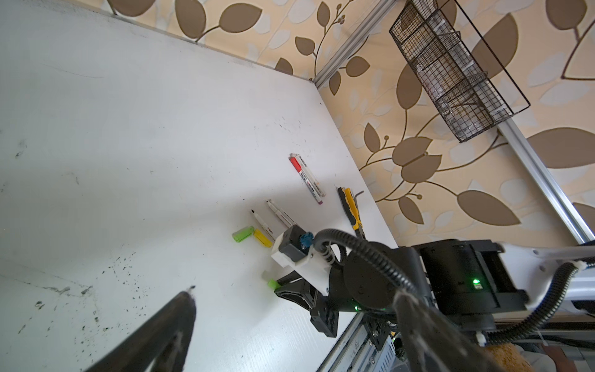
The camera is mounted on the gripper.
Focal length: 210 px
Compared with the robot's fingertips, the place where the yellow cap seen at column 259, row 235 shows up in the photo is higher.
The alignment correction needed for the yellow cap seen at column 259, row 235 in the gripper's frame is 7 centimeters left and 17 centimeters down.
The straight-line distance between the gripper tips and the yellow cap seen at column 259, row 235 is 31 centimeters.
